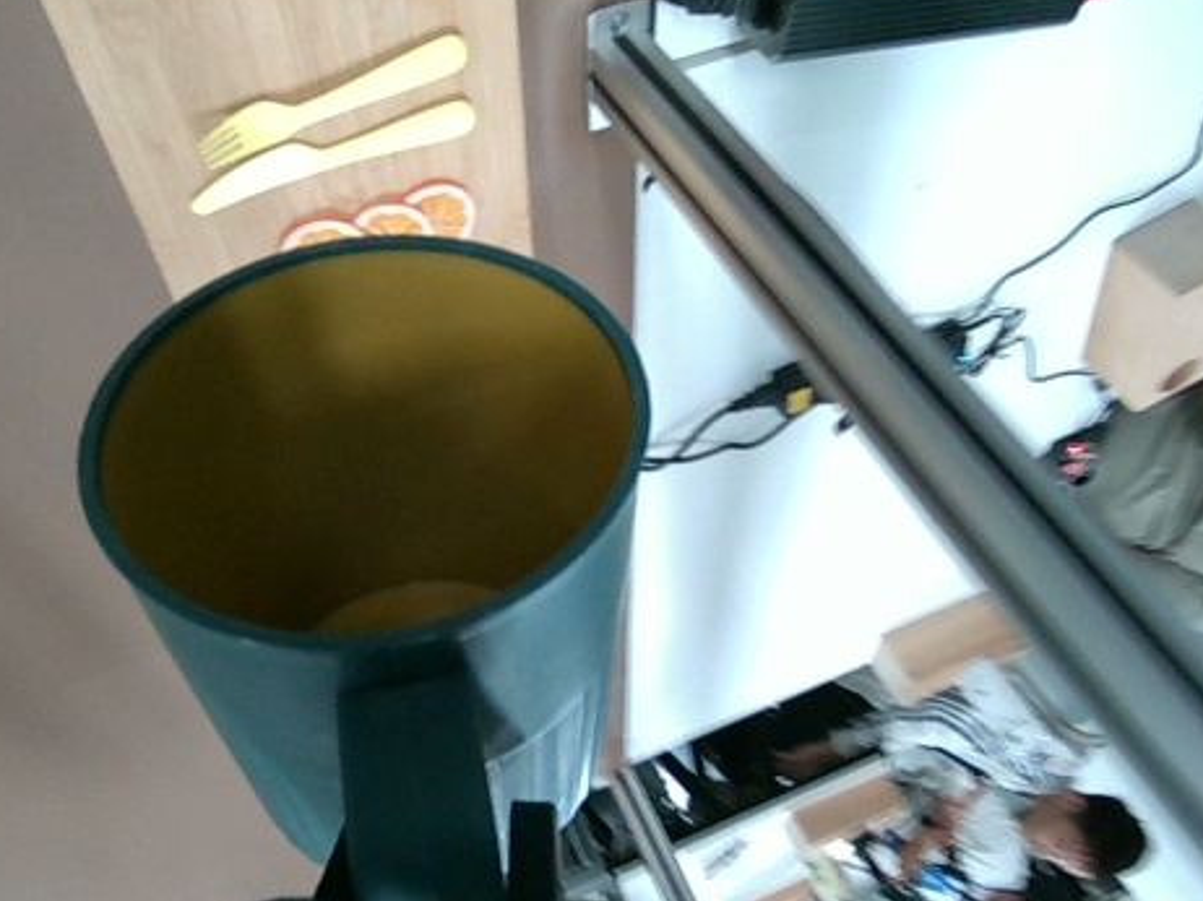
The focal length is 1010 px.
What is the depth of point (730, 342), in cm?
90.1
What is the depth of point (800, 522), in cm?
121.7
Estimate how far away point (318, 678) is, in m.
0.12
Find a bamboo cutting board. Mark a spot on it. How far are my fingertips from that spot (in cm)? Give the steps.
Where the fingertips would meet: at (450, 898), depth ≈ 16.4 cm
Bamboo cutting board: at (196, 3), depth ≈ 50.0 cm
Forward = object depth − fingertip depth = 50.0 − 16.4 = 33.6 cm
Right of the fingertips ≈ -14.8 cm
Down from the fingertips ≈ -31.8 cm
Total distance = √(forward² + right² + down²) = √(33.6² + (-14.8)² + (-31.8)²) = 48.6 cm
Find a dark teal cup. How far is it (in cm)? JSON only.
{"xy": [363, 454], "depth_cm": 19.1}
